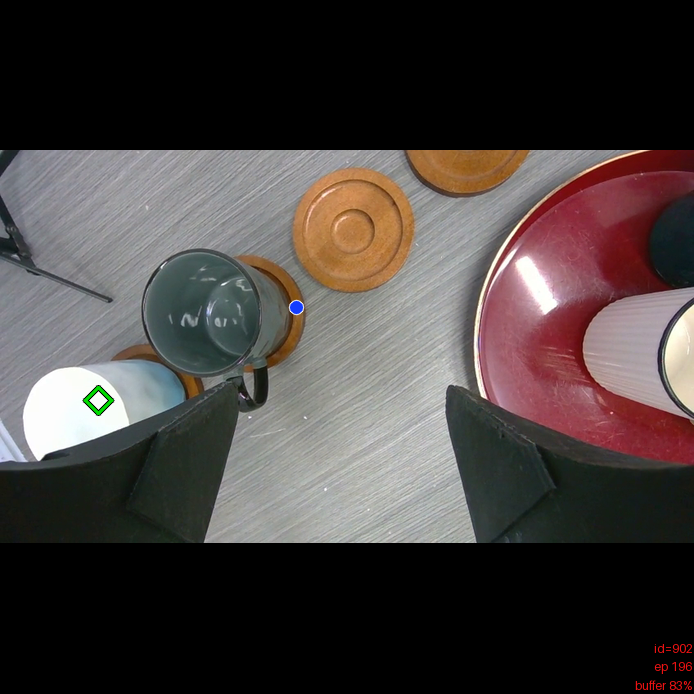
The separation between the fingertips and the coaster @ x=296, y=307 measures 189 mm.
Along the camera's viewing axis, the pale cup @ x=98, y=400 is 256 mm out.
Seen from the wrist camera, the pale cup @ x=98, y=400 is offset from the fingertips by 179 mm left.
